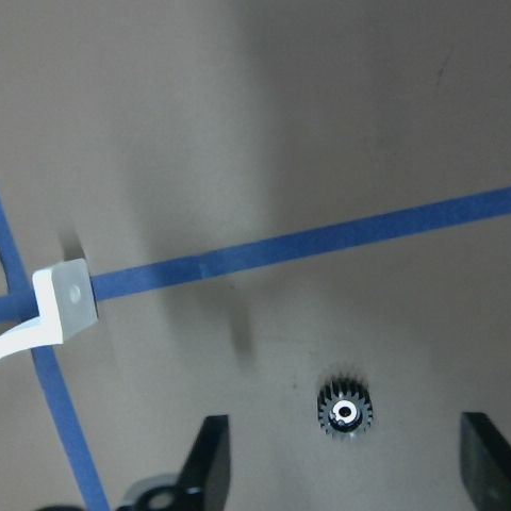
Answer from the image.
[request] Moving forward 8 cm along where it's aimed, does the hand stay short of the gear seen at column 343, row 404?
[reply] nope
